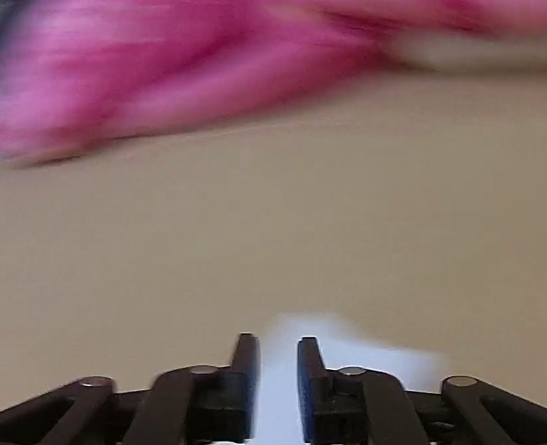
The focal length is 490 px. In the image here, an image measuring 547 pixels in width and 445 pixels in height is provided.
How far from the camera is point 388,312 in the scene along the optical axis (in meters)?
0.286

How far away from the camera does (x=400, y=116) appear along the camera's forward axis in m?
0.490

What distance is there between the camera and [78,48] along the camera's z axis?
711 mm

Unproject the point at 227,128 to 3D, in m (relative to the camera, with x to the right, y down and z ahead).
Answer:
(-0.059, -0.121, 0.626)

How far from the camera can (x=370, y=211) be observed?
37.6 cm

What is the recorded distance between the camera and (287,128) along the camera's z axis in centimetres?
56.2

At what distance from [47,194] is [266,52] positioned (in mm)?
389

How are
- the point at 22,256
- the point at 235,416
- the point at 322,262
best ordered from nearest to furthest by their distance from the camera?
the point at 235,416
the point at 322,262
the point at 22,256

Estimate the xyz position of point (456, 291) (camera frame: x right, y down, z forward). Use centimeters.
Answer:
(11.0, 4.2, 27.9)

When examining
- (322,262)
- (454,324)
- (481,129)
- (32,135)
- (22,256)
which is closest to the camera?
(454,324)

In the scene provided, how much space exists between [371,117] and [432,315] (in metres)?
0.292

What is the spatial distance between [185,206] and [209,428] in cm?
41.1

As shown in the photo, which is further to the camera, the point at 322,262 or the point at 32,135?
the point at 32,135

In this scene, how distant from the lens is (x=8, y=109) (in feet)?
2.611

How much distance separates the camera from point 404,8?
47.4 centimetres

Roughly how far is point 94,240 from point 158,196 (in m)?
0.086

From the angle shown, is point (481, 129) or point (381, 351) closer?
point (381, 351)

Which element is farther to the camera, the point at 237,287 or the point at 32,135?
the point at 32,135

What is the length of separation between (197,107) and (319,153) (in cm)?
22.8

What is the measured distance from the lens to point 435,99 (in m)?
0.495

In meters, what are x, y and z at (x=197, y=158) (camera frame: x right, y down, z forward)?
(-0.090, -0.077, 0.580)

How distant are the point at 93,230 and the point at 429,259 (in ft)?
1.215

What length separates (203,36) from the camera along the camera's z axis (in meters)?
0.651
